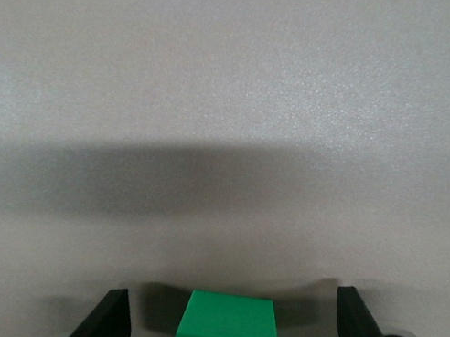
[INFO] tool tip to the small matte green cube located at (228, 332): 38 mm
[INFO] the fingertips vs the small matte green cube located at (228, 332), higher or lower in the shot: higher
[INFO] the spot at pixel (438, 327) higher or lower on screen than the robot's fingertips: lower
